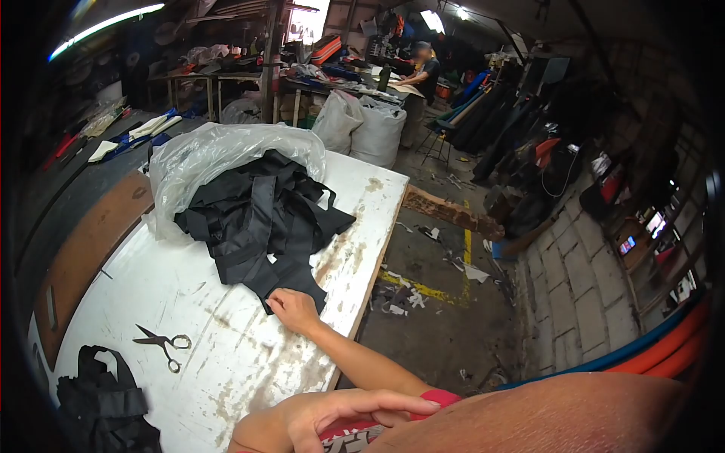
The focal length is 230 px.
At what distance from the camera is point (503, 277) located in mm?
1746

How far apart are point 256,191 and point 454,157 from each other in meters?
3.108

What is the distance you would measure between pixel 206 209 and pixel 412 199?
2.516ft

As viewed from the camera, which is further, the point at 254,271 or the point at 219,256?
the point at 254,271

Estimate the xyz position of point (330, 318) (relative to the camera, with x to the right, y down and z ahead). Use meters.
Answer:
(-0.082, 0.202, 0.505)

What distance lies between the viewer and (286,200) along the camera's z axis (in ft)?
2.074

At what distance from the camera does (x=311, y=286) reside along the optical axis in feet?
1.756

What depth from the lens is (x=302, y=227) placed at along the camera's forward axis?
61.2 cm

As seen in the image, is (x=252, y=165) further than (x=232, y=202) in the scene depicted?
Yes

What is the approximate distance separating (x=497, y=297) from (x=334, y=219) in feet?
5.250

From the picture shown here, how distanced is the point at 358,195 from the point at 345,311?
0.427m

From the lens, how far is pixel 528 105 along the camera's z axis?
6.453 ft

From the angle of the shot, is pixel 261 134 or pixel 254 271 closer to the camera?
pixel 254 271

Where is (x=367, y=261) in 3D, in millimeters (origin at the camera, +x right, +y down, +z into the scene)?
(3, 84, 632)

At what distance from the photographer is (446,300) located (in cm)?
153.0

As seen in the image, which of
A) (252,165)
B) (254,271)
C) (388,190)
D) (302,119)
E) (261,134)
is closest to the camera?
(254,271)

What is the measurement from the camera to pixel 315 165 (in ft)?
2.335

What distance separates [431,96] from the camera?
2.420m

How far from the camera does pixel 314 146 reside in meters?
0.727

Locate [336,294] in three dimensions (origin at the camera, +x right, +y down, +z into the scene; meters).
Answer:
(-0.072, 0.154, 0.552)

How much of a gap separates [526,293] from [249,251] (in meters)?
1.964

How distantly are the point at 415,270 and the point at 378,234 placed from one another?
1.035 meters

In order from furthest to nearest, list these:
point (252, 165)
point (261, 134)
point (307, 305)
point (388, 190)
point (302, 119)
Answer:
point (302, 119), point (388, 190), point (252, 165), point (261, 134), point (307, 305)
